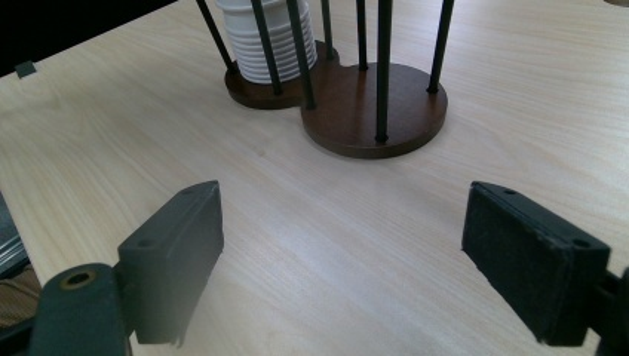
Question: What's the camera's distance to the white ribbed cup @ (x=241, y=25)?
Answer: 0.245 m.

